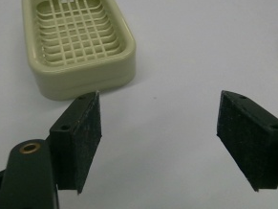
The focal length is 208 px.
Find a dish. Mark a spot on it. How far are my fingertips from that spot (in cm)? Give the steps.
Where the fingertips would meet: pixel (156, 107), depth ≈ 11.4 cm
Dish: pixel (79, 36), depth ≈ 19.4 cm
Ahead = object depth − fingertip depth = 19.4 − 11.4 = 8.0 cm
Right of the fingertips ≈ -6.5 cm
Down from the fingertips ≈ -6.1 cm
Straight-line distance = √(ahead² + right² + down²) = √(8.0² + (-6.5)² + (-6.1)²) = 12.0 cm
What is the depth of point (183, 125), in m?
0.169
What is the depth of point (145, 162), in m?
0.150
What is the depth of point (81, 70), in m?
0.156
